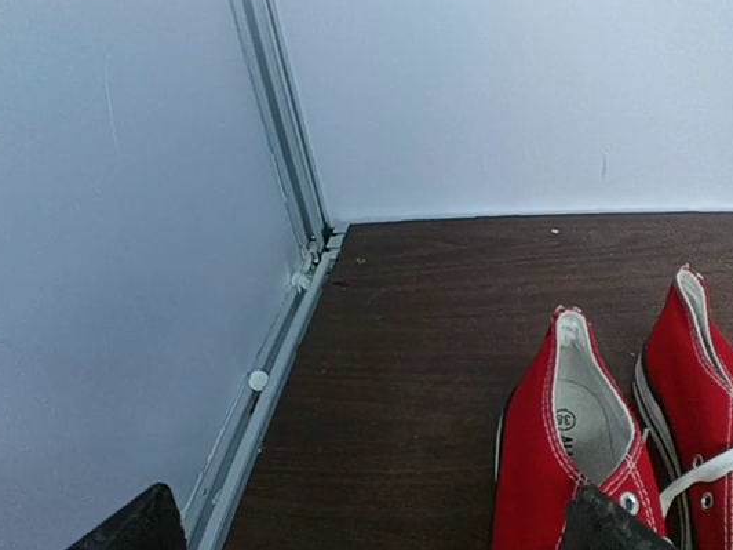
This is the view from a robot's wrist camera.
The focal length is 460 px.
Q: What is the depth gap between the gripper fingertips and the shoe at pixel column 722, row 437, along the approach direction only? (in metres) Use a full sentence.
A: To be level with the shoe at pixel column 722, row 437, the gripper must still advance 0.049 metres.
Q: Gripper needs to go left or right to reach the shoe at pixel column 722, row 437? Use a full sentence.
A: Aligning the TCP with the shoe at pixel column 722, row 437 requires a shift to the right.
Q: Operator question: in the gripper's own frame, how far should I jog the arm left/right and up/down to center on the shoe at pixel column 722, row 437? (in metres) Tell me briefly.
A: It's 0.151 metres right and 0.038 metres down.
